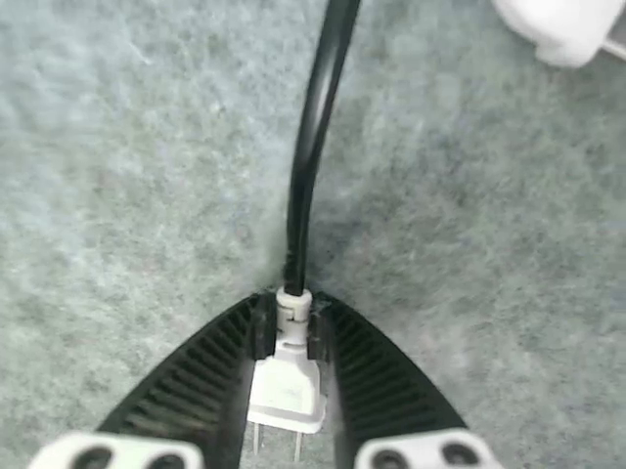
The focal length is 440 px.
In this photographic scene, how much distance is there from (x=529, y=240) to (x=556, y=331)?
3.4 cm

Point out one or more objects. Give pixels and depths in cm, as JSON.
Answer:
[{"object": "white two-prong plug", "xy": [286, 386], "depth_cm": 13.5}]

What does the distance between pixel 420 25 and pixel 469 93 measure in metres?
0.020

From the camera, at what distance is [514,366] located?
0.469 ft

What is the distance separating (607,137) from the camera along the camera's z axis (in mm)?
114

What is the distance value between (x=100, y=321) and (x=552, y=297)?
13.8cm

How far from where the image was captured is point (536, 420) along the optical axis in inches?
5.97

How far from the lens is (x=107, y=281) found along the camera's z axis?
134 millimetres

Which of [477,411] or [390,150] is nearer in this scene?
[390,150]

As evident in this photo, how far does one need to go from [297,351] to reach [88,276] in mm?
67

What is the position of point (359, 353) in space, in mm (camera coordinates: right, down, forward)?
(12, 29, 103)

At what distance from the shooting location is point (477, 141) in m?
0.115

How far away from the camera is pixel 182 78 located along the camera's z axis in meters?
0.113

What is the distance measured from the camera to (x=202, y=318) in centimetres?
13.7

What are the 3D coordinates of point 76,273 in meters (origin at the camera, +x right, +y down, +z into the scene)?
(-0.069, 0.013, 0.133)

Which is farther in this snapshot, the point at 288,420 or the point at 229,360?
the point at 288,420

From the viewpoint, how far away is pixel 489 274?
0.130 meters
